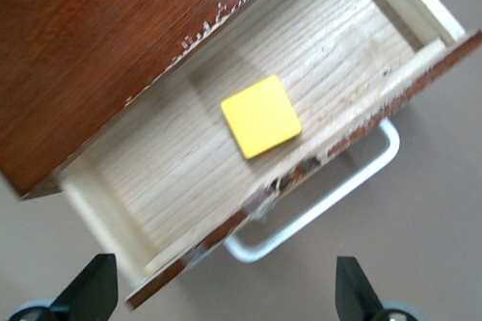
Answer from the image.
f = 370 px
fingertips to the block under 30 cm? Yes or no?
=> Yes.
